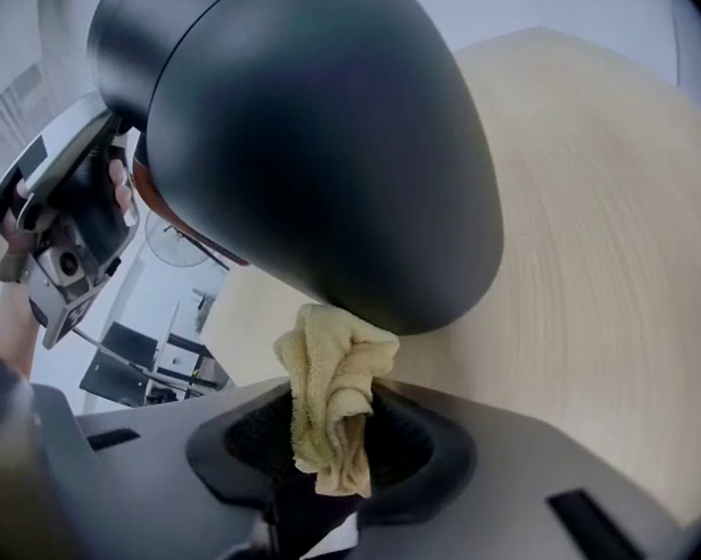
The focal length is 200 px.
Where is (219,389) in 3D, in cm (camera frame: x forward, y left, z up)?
(193.1, 153.3, -133.5)

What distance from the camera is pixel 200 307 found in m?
2.686

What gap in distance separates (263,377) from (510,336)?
27.6 centimetres

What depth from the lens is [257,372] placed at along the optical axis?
10.01 inches

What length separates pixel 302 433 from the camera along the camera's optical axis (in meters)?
0.088

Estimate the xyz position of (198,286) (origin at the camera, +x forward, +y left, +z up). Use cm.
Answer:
(277.7, 250.5, -12.1)

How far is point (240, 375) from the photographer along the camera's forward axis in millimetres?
280

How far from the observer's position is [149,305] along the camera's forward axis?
2188mm

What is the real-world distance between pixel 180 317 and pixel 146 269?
3.093ft

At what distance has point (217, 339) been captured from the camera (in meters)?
0.405

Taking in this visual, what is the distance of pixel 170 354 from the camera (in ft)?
7.791

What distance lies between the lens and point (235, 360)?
1.012ft

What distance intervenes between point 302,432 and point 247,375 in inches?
9.20

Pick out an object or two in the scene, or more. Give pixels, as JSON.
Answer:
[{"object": "cloth", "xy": [330, 393]}, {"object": "kettle", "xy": [313, 121]}]
